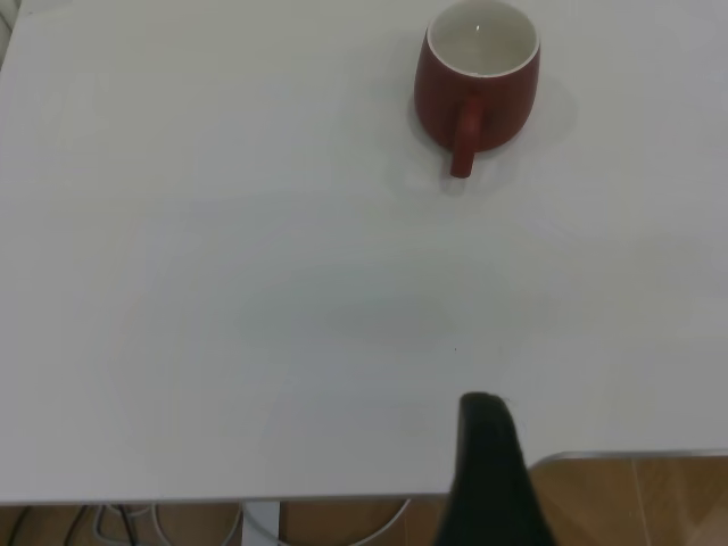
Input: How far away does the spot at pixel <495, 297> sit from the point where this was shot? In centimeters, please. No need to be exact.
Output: roughly 50cm
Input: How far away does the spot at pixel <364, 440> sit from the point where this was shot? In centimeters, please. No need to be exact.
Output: roughly 45cm
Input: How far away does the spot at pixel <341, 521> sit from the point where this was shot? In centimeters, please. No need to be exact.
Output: roughly 100cm
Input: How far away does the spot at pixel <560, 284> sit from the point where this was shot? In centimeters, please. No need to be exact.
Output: roughly 50cm
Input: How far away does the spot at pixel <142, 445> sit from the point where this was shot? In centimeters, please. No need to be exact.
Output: roughly 45cm
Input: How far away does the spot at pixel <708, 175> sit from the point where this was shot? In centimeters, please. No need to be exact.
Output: roughly 54cm
